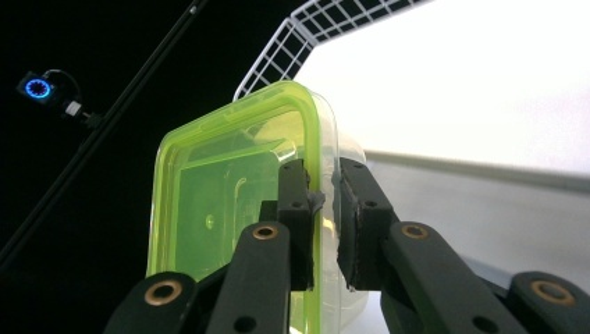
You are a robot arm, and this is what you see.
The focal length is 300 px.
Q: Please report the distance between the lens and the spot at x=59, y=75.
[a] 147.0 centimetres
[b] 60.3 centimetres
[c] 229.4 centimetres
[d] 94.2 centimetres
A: d
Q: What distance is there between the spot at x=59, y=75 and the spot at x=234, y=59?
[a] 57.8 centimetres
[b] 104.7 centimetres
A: a
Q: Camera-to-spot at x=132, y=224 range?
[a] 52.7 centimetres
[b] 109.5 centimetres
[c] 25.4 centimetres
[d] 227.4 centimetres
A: b
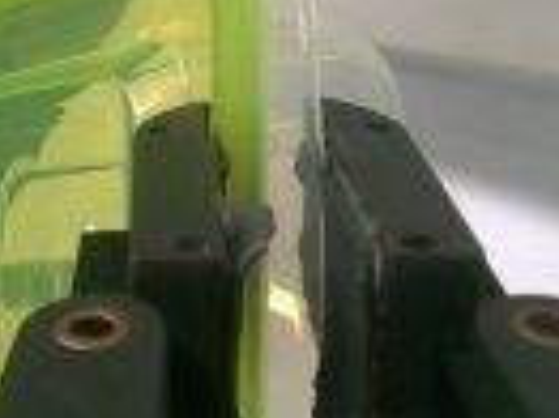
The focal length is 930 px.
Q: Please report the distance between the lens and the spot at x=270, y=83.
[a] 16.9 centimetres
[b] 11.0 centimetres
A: b
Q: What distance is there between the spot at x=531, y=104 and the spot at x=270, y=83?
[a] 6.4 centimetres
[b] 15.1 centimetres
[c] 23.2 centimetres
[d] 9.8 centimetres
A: c
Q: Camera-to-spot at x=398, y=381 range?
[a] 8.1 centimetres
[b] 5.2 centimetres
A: a
